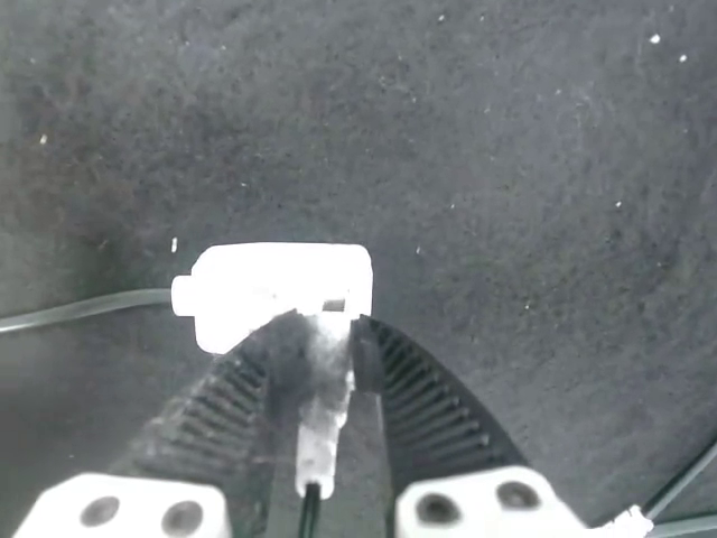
What's the depth of the white two-prong plug at pixel (317,387) in this frame? Use a full sentence.
The scene depth at the white two-prong plug at pixel (317,387) is 12.2 centimetres.
Taking 10 centimetres as the threshold, is the white outlet socket at pixel (275,288) beyond it from the camera? Yes or no?
Yes
Please compare the spot at (636,339) and the spot at (337,138) and say which is nearer to the camera. Use a full sentence.
In the depth comparison of the spot at (636,339) and the spot at (337,138), the closer one is the spot at (337,138).
Work out how far the spot at (276,415) is from the camera's viewpoint. Use a full sentence.
Along the camera's viewing axis, the spot at (276,415) is 10.4 centimetres out.
Is the spot at (55,306) in front of the spot at (147,61), as seen from the camera? Yes or no?
No
